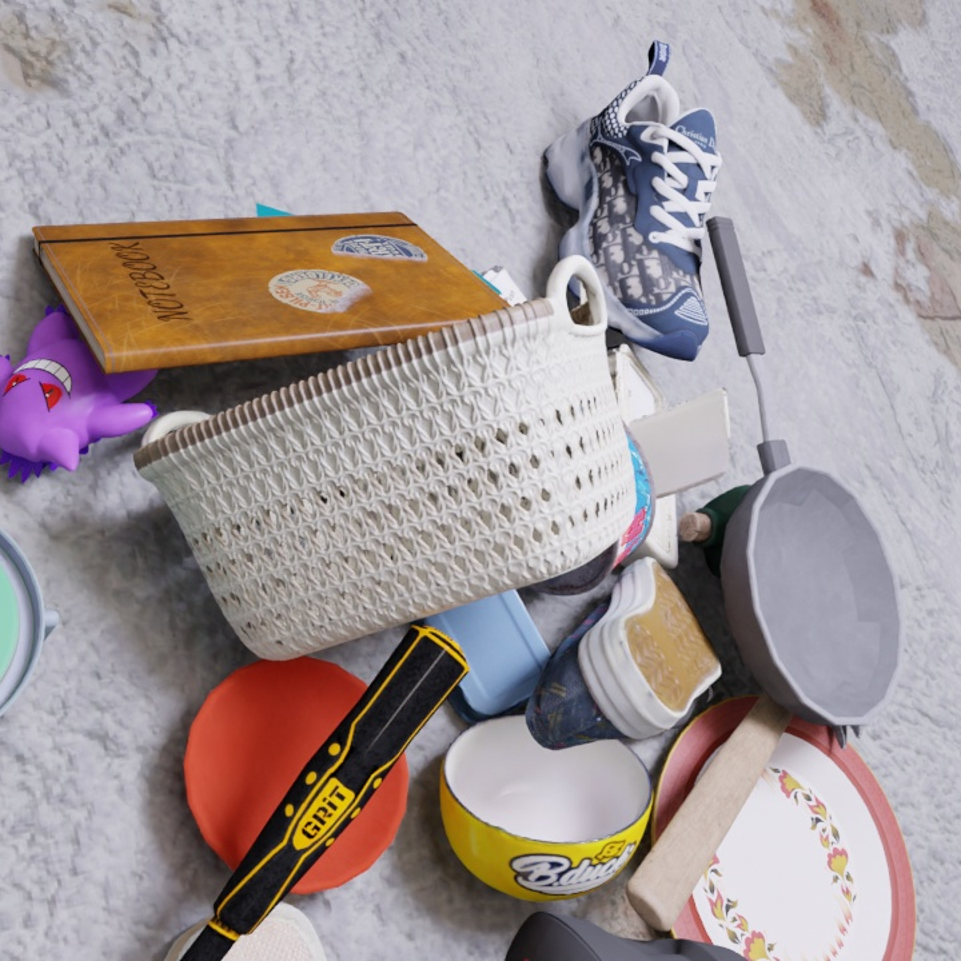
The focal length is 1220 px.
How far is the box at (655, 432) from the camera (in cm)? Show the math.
Edge pixels: (603, 287), (612, 569)
Actual size across the view ≈ 18.7 cm
Apparent size = sqrt((612 - 603)^2 + (569 - 287)^2) = 282 px
Distance = focal length * actual size / apparent size = 1220 * 18.7 / 282 = 80.9 cm
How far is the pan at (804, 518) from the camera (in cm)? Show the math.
Edge pixels: (708, 220), (871, 714)
Actual size across the view ≈ 35.4 cm
Apparent size = sqrt((871 - 708)^2 + (714 - 220)^2) = 520 px
Distance = focal length * actual size / apparent size = 1220 * 35.4 / 520 = 83.1 cm
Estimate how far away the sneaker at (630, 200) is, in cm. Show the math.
Edge pixels: (658, 40), (636, 345)
Actual size across the view ≈ 22.5 cm
Apparent size = sqrt((658 - 636)^2 + (345 - 40)^2) = 306 px
Distance = focal length * actual size / apparent size = 1220 * 22.5 / 306 = 89.7 cm
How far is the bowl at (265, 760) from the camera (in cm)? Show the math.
Edge pixels: (299, 658), (298, 893)
Actual size across the view ≈ 12.3 cm
Apparent size = sqrt((299 - 298)^2 + (893 - 658)^2) = 235 px
Distance = focal length * actual size / apparent size = 1220 * 12.3 / 235 = 63.9 cm
